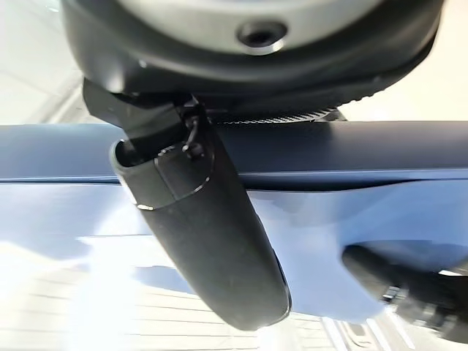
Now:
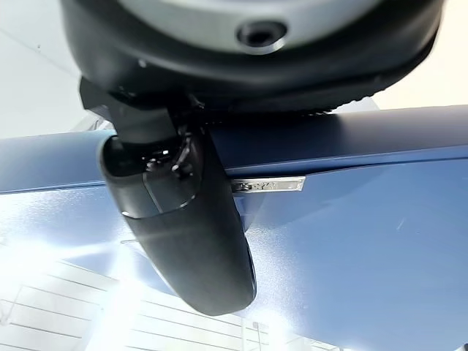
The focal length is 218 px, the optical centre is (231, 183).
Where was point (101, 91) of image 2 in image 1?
on the gripper
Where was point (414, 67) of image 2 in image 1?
on the gripper
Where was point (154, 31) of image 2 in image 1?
on the gripper
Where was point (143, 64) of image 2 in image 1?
on the gripper
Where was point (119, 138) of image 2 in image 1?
on the gripper
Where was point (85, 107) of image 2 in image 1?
on the gripper
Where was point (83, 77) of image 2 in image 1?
on the gripper
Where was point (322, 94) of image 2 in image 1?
on the gripper
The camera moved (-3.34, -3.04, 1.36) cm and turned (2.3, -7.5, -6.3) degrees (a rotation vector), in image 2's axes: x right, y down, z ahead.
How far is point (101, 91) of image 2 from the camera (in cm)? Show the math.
In image 1: it moves with the camera, so can't triangulate
Depth ≈ 6.2 cm
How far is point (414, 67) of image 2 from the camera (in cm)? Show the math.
In image 1: it moves with the camera, so can't triangulate
Depth ≈ 5.8 cm
